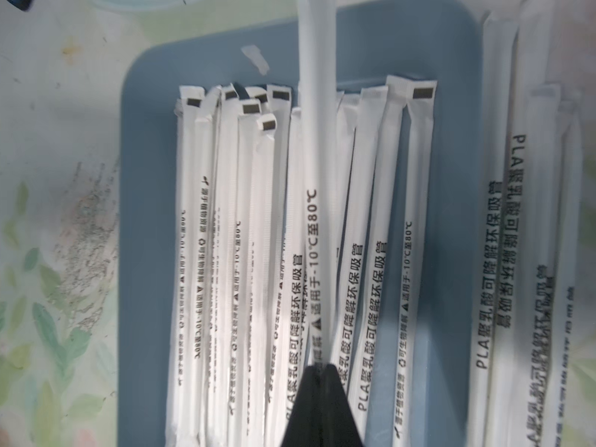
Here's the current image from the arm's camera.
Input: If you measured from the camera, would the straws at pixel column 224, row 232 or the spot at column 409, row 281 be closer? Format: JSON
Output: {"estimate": "spot at column 409, row 281"}
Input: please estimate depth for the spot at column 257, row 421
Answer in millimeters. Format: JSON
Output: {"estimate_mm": 157}
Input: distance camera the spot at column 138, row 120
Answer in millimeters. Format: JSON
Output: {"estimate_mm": 161}
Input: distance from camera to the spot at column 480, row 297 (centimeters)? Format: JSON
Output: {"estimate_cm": 12.8}
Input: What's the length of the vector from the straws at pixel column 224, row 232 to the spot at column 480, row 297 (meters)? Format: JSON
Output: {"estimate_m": 0.156}
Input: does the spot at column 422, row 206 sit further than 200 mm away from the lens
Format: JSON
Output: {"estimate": false}
